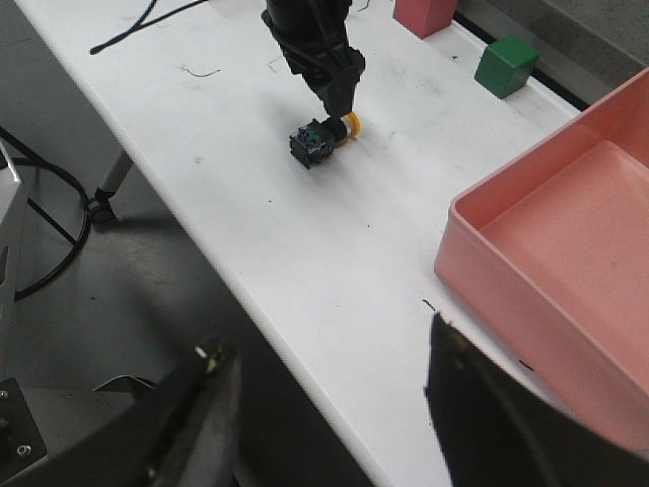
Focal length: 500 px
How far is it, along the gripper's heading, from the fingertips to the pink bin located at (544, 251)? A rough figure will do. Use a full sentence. Along the gripper's pointing direction, the pink bin located at (544, 251) lies ahead of the fingertips by 14 inches.
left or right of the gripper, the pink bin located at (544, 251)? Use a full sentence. Compared with the jaws, the pink bin located at (544, 251) is off to the right.
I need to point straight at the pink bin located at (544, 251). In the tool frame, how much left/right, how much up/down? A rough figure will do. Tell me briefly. Shift 8 inches to the right and 5 inches down.
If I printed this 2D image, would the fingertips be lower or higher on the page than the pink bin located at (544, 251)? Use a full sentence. In the 2D image, the fingertips appear lower than the pink bin located at (544, 251).
